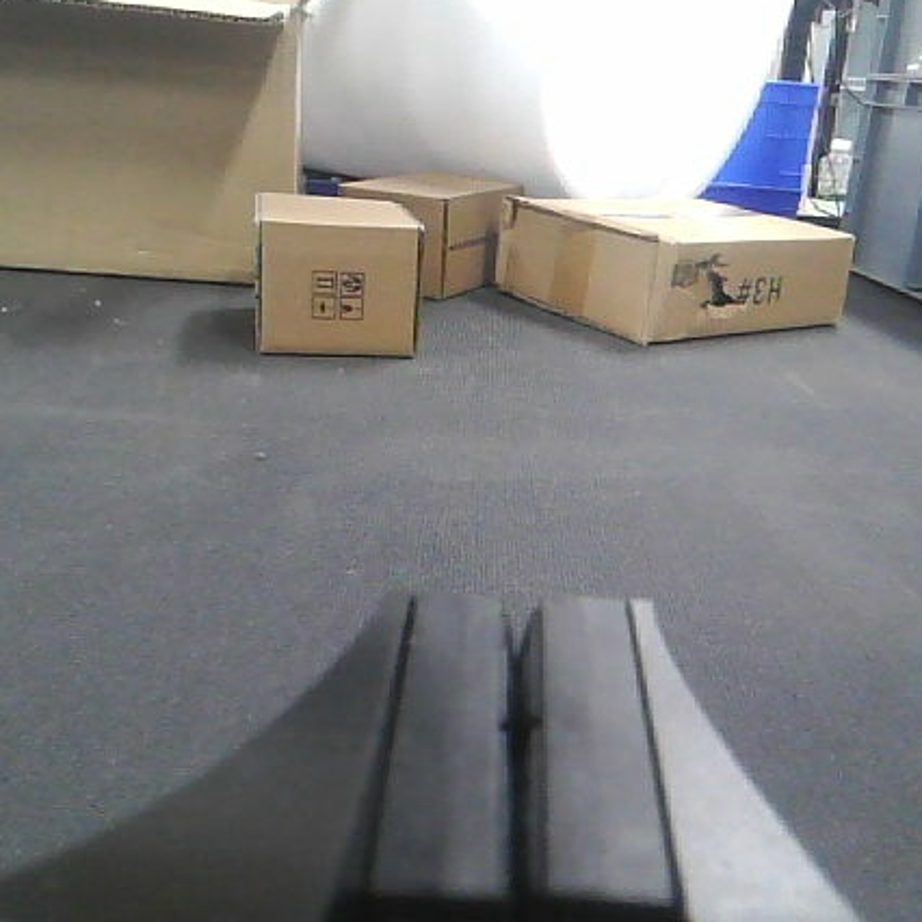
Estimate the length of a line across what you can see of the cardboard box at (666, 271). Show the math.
True size ≈ 31.6 cm
Edge pixels: (498, 271), (847, 271)
Size in the image = 847 − 498 = 349 px
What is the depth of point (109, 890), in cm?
6.6
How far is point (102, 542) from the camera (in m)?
0.464
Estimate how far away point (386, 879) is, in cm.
7.3
